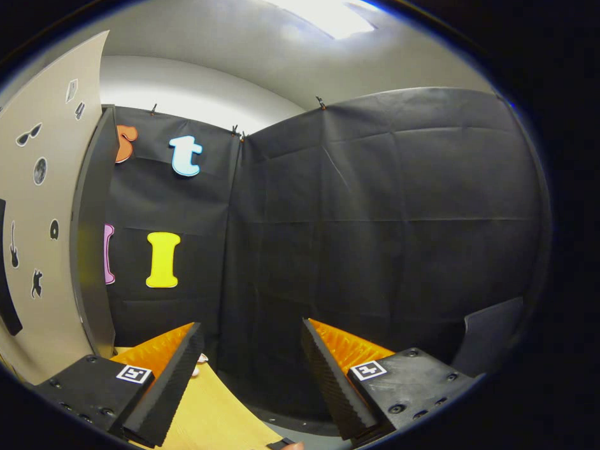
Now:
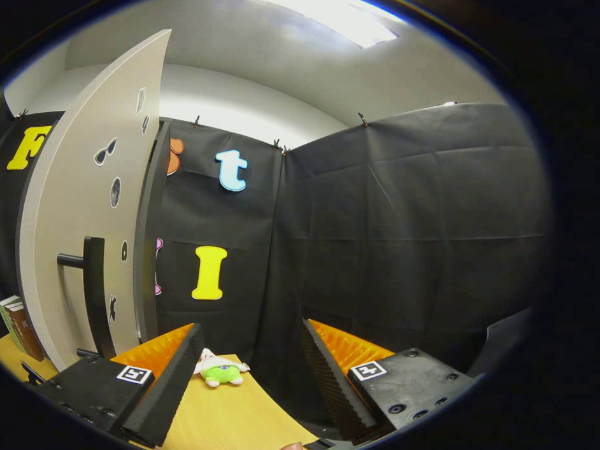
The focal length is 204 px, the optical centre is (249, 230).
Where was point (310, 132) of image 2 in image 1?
[271, 118]
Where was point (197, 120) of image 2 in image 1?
[154, 108]
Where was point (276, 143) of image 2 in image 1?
[234, 129]
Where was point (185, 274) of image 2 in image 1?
[138, 261]
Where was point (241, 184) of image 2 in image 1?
[195, 169]
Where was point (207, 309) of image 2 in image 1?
[163, 297]
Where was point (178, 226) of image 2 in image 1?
[129, 212]
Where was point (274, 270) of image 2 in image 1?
[231, 256]
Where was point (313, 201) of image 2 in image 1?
[267, 184]
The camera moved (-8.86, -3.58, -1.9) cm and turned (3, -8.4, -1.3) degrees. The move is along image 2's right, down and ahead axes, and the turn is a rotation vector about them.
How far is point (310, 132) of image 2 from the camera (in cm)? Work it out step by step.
Same point in image 1: (271, 118)
Lens distortion: too large to triangulate
Estimated depth ≈ 171.5 cm
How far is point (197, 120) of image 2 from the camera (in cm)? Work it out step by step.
Same point in image 1: (154, 108)
Lens distortion: too large to triangulate
Estimated depth ≈ 103.4 cm
